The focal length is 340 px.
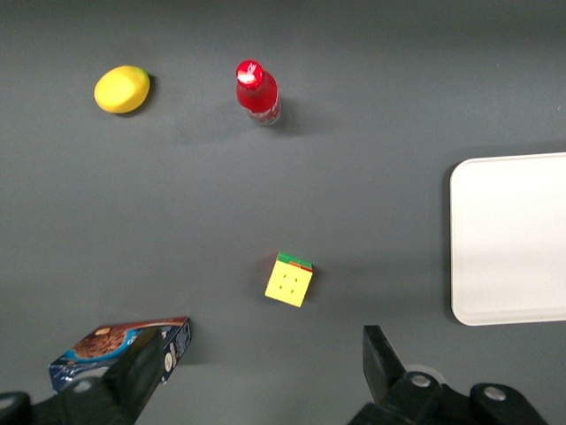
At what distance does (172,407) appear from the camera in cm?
60.3

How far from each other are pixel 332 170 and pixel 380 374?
17.45 inches

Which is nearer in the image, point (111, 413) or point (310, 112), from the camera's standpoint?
point (111, 413)

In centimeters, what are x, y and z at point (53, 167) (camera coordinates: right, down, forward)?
(-36.9, -7.8, 54.1)

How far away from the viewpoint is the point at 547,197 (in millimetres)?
536

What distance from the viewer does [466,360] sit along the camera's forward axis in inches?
22.76

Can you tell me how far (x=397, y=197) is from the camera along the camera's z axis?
1.782 ft

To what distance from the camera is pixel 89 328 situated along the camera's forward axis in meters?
0.581

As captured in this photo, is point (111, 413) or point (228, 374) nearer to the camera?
point (111, 413)

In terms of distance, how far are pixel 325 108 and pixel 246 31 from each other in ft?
0.540

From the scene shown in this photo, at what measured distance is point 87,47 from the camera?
1.694 feet

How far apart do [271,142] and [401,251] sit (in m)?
0.273

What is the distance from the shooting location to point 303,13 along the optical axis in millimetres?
509

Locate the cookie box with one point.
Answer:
(117, 347)

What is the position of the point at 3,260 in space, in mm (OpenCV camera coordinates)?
(-467, 72, 566)

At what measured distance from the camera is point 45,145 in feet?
1.759

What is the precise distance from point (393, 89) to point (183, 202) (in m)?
0.372
